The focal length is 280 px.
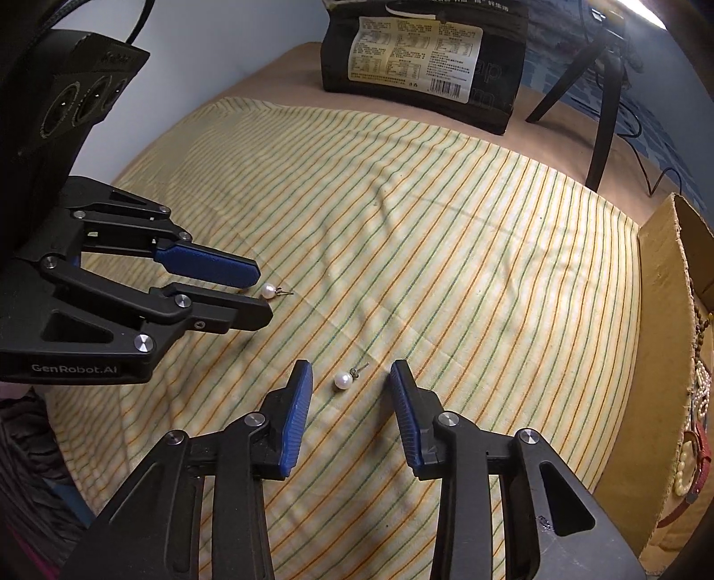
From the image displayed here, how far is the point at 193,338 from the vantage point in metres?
0.149

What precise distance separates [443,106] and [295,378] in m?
0.287

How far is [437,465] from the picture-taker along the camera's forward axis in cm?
6.3

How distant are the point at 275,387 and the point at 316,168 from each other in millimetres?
162

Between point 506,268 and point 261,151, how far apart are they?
0.739 feet

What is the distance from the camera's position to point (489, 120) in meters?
0.208

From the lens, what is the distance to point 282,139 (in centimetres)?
22.5

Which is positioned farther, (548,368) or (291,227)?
(291,227)

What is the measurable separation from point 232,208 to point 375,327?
14.4cm

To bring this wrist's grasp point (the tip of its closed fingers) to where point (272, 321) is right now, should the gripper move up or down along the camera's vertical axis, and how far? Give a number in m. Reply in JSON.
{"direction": "up", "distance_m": 0.023}

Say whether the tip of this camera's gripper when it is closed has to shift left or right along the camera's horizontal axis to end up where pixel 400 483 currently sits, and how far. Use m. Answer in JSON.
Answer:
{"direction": "right", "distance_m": 0.021}

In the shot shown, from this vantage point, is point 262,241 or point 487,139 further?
point 487,139

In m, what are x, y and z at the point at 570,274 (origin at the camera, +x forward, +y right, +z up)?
(0.135, 0.141, 0.015)

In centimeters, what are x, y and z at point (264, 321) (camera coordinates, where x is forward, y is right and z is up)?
(13.3, -4.3, -1.2)

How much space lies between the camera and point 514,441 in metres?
0.064

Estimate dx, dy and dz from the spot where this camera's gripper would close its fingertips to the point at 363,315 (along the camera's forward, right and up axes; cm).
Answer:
(1.2, 0.5, 2.7)

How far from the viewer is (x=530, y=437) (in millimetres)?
61

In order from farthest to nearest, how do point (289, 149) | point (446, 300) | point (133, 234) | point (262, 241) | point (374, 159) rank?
1. point (289, 149)
2. point (374, 159)
3. point (262, 241)
4. point (446, 300)
5. point (133, 234)

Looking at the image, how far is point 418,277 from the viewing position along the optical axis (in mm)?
147

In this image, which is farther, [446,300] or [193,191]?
[193,191]

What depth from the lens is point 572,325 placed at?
0.122 metres

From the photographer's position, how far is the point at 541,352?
4.68 inches

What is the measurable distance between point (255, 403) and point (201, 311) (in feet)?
0.188

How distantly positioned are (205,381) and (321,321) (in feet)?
0.255

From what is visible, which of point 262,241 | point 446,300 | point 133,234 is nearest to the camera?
point 133,234

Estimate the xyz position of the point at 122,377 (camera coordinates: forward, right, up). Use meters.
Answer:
(0.064, -0.075, -0.027)

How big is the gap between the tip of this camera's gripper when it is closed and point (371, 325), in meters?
0.025
